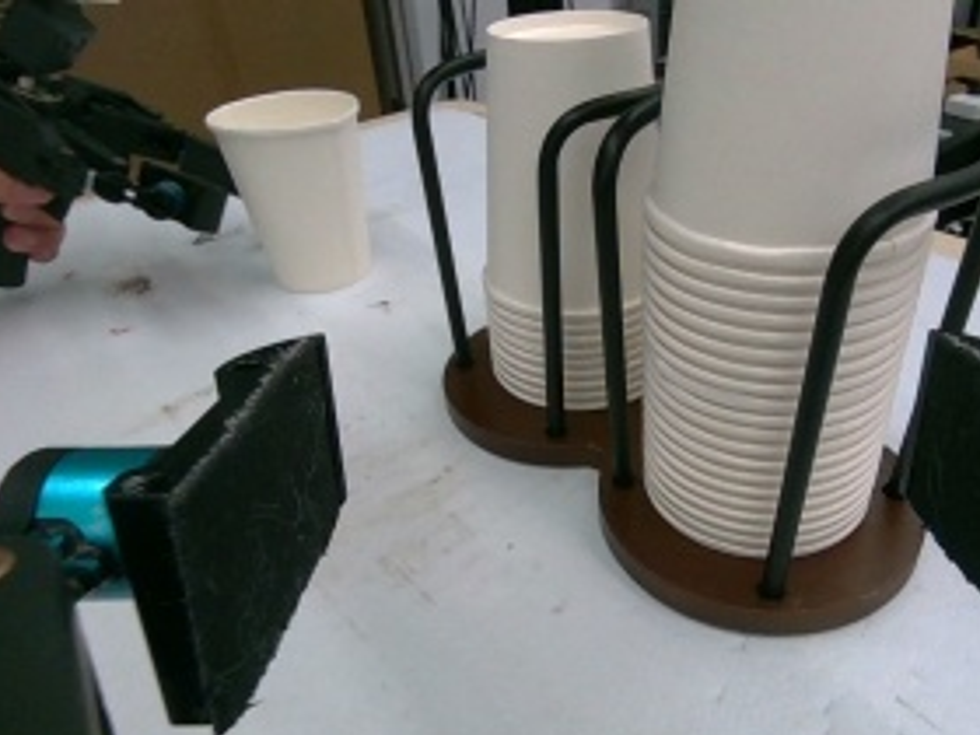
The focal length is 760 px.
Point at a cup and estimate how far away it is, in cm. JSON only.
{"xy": [281, 131], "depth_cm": 35.7}
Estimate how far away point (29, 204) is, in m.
0.365
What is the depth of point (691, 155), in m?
0.179
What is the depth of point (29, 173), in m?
0.343
